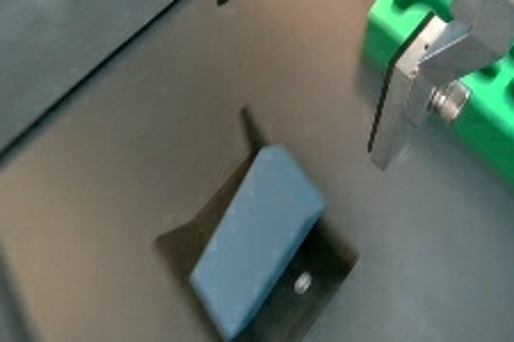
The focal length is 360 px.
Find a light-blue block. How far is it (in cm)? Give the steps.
Position in the image: (277, 206)
Edges: (223, 223), (286, 265)
Size in the image = sqrt((286 - 223)^2 + (265 - 223)^2) = 76 px
Physical size ≈ 5.2 cm
Depth = focal length * physical size / size in the image = 360 * 5.2 / 76 = 24.6 cm
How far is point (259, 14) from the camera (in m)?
0.397
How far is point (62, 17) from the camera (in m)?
0.354
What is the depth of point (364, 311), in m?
0.294
